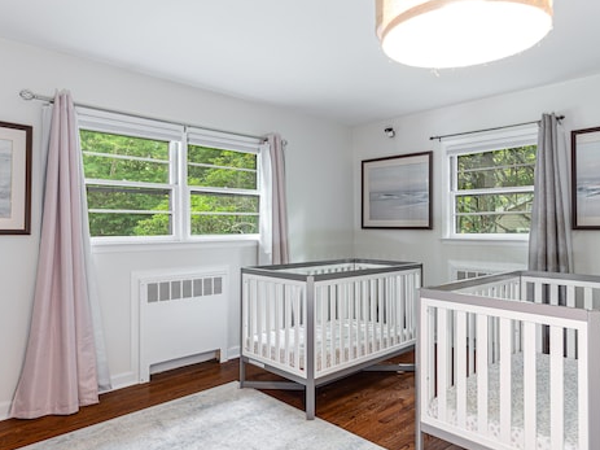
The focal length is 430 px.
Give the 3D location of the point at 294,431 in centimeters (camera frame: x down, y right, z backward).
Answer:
(118, -3, -246)

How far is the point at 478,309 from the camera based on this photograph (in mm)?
1884

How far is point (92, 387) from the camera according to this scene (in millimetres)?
2814

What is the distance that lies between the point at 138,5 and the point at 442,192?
304cm

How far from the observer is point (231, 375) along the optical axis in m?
3.38

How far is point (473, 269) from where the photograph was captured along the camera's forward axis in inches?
154

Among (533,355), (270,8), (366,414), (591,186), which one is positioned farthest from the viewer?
(591,186)

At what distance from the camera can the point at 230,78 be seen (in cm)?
333

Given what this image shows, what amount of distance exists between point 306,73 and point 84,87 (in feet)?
5.10

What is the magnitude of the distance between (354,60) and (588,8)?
1.33m

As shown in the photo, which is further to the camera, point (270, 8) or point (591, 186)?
point (591, 186)

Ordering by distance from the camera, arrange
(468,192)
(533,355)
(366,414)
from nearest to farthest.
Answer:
1. (533,355)
2. (366,414)
3. (468,192)

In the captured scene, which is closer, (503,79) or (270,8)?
(270,8)

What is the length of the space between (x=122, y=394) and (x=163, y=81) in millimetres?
2331

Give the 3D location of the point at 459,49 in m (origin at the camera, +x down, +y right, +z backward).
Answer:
(-0.35, 0.32, -0.88)

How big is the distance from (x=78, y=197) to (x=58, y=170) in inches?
8.0

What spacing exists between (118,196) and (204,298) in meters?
1.06

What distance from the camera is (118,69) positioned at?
3.10 m

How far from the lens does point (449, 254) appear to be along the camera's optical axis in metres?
4.10

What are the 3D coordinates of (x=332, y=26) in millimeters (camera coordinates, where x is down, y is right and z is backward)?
(-1132, 184, -2483)

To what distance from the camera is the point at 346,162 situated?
4.89m

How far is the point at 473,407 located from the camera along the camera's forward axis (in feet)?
6.46
